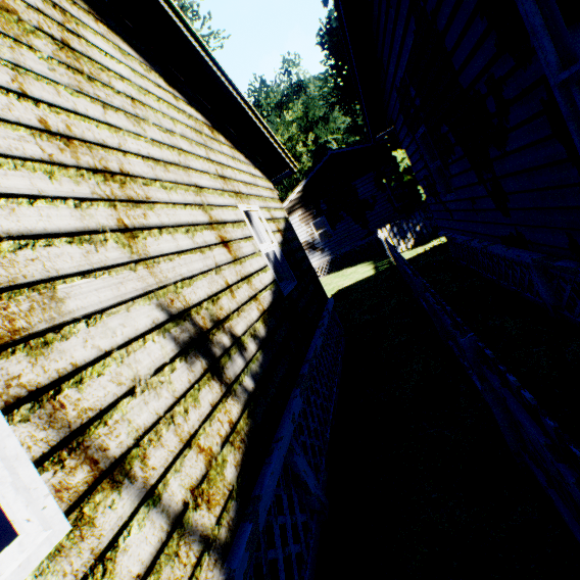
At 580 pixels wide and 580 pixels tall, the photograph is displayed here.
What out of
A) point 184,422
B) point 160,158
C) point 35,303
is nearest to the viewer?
point 35,303

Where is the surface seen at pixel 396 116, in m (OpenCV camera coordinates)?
(2.65, -4.33, 8.24)

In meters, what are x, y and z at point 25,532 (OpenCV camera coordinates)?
(-1.03, 0.94, 1.24)

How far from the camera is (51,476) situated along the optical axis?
1.35 m

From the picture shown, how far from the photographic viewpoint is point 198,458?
213 cm

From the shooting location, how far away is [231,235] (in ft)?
13.9

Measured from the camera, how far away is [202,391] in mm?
2442

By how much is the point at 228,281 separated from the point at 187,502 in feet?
7.09

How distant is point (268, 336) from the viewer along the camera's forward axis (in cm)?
393

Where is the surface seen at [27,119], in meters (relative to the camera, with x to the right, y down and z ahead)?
(-1.68, -1.08, 2.00)

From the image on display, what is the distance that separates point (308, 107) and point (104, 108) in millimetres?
55126

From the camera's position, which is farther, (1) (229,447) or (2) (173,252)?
(2) (173,252)

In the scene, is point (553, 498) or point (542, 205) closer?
point (553, 498)

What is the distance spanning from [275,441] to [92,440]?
5.89ft

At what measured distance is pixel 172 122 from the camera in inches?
160

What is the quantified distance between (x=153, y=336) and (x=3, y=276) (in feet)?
3.02

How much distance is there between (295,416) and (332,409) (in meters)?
1.85

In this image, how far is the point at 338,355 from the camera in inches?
279

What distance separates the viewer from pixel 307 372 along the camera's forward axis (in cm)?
431

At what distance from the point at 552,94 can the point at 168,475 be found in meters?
3.99

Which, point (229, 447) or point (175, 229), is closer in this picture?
point (229, 447)

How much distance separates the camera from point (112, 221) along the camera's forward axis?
7.64ft

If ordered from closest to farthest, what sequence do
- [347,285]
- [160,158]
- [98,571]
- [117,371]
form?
[98,571], [117,371], [160,158], [347,285]
